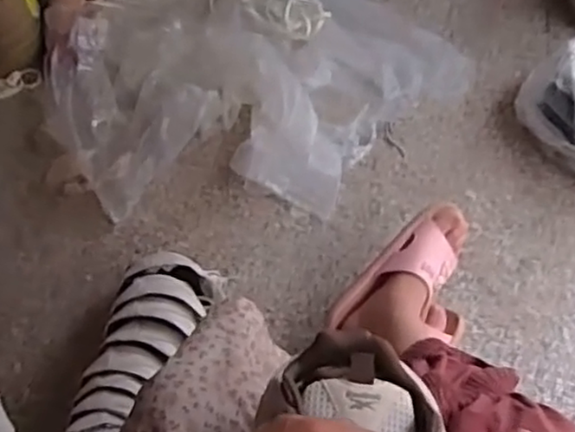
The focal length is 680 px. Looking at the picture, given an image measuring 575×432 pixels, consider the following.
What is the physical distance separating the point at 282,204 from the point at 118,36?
1.441 ft

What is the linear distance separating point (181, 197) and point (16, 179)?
27.3 cm

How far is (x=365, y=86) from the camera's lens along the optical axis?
1246 millimetres

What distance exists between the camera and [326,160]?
3.762 ft

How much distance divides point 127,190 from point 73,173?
0.313 ft

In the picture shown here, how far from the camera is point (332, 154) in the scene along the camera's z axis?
3.803 feet

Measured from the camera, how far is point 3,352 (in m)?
0.96

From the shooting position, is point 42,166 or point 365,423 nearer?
point 365,423

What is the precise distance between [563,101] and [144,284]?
72.5cm

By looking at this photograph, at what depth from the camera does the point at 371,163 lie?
1175mm

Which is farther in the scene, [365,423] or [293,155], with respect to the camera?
[293,155]

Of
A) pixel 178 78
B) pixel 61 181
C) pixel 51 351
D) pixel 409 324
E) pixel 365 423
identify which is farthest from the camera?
pixel 178 78

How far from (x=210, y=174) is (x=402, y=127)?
1.135ft

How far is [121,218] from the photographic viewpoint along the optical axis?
3.581 feet

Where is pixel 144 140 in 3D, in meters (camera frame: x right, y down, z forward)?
(-0.237, -0.120, 1.142)

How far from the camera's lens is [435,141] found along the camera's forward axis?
119.8 centimetres

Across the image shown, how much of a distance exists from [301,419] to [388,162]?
2.767ft

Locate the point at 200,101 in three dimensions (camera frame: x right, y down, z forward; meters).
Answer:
(-0.144, -0.184, 1.151)

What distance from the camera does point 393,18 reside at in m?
1.37

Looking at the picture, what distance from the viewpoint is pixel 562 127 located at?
1126 mm

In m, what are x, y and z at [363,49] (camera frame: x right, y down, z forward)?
(0.137, -0.295, 1.280)

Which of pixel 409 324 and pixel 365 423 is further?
pixel 409 324

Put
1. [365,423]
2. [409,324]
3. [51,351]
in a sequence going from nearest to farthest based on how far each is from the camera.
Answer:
[365,423] < [409,324] < [51,351]
